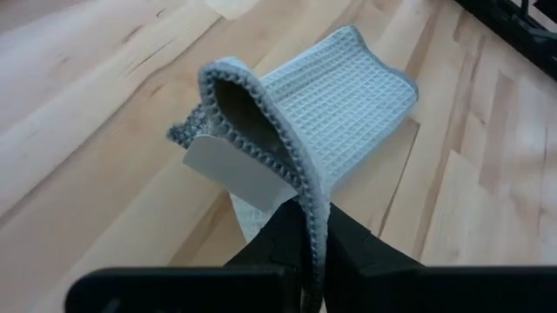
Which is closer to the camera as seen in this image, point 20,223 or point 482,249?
point 20,223

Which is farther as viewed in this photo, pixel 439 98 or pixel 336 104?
pixel 439 98

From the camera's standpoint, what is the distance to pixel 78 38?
21.4 cm

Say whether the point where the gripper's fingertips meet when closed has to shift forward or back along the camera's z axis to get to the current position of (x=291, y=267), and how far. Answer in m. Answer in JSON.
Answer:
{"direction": "back", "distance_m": 0.051}

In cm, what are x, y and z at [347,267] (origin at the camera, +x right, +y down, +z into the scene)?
(1.5, 2.4, 6.3)

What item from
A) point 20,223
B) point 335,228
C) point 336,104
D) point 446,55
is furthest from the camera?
point 446,55

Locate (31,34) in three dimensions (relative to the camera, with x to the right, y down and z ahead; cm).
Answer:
(-18.2, -9.1, 20.3)

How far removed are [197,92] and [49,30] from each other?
4.54 inches

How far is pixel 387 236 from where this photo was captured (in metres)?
0.243

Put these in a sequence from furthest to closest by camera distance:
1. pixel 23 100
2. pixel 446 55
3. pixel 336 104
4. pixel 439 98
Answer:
1. pixel 446 55
2. pixel 439 98
3. pixel 336 104
4. pixel 23 100

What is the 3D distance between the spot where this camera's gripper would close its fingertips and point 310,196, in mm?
23

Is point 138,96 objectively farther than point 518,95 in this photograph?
No

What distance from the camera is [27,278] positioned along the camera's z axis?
0.508 feet

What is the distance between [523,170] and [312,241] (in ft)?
1.271

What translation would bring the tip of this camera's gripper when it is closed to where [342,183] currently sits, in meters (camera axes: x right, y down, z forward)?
(0.042, 0.001, 0.132)

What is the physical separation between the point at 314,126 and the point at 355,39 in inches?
4.57

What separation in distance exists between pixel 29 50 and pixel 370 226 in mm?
292

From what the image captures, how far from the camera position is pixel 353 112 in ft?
0.850

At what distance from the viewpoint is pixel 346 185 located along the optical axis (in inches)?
9.73

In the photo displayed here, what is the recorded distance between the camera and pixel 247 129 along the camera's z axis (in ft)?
0.316

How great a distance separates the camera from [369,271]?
0.055 metres

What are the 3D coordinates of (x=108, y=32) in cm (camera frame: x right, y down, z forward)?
(-13.9, -10.2, 22.4)

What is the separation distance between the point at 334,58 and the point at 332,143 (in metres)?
0.093

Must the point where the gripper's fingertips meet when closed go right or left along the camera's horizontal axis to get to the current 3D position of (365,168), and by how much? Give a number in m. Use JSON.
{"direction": "right", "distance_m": 0.068}

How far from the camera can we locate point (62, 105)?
0.193 m

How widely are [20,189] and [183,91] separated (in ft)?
0.401

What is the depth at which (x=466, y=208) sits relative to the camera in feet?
0.938
